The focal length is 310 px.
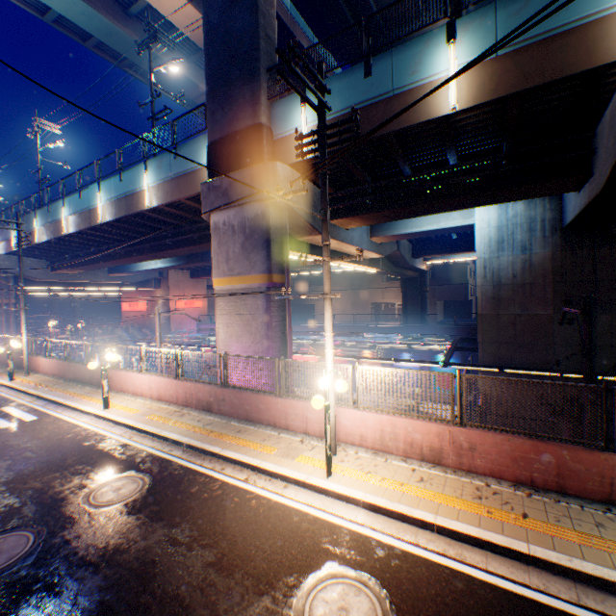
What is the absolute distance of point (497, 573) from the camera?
4.68 metres

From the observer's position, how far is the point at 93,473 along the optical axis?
792 cm

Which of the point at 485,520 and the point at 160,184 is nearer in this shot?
the point at 485,520

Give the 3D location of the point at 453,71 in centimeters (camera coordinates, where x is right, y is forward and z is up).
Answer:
(418, 882, 677)

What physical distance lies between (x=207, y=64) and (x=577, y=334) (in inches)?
808

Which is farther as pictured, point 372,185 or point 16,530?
point 372,185

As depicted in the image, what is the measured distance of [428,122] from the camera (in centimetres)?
939

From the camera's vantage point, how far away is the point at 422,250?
28.6m

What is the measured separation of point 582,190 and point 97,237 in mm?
28660

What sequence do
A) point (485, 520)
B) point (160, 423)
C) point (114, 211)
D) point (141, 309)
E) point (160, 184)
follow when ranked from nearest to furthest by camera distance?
point (485, 520), point (160, 423), point (160, 184), point (114, 211), point (141, 309)

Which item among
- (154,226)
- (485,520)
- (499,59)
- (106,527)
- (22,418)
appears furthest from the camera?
(154,226)

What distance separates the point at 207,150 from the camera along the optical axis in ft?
43.4

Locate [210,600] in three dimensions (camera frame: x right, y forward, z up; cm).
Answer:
(-140, 441, -419)

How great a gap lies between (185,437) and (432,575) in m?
7.31

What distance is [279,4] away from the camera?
22.2 meters

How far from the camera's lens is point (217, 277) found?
1318cm

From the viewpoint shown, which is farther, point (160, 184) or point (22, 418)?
point (160, 184)

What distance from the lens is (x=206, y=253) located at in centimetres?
2742

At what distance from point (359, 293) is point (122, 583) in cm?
5181

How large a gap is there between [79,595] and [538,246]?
19.5 metres

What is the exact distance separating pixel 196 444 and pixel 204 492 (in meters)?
2.14

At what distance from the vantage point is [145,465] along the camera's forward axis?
8.21 m

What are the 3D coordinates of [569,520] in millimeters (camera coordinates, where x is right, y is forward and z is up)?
(4610, 5434, -3744)
